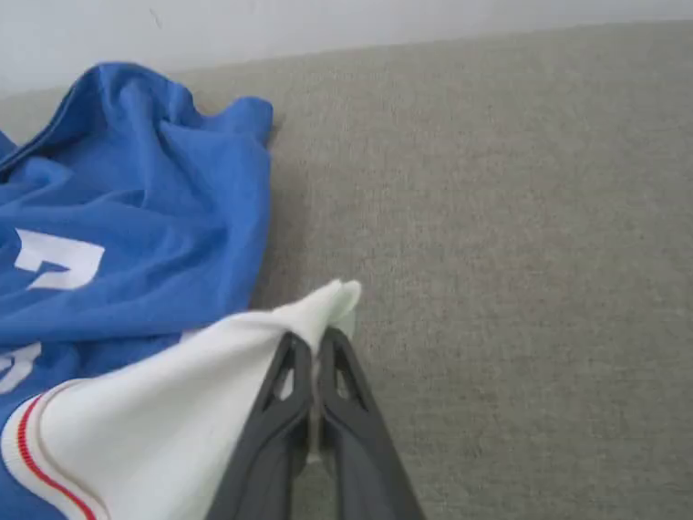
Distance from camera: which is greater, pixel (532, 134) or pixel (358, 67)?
pixel (358, 67)
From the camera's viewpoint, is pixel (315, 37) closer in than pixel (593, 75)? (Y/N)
N
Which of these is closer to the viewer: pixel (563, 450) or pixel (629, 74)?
pixel (563, 450)
